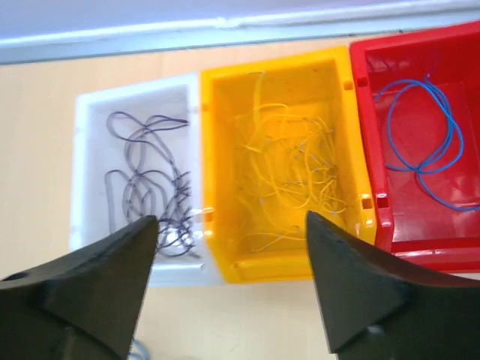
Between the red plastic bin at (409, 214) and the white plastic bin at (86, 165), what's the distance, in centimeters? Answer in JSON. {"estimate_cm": 28.3}
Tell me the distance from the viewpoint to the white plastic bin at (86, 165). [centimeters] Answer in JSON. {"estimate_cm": 25.3}
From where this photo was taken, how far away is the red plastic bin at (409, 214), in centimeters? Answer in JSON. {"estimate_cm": 25.8}
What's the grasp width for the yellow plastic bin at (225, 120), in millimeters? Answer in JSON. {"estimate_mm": 116}
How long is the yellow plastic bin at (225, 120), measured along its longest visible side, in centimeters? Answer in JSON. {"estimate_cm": 17.6}
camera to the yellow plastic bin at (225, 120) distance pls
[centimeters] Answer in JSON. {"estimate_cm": 26.3}
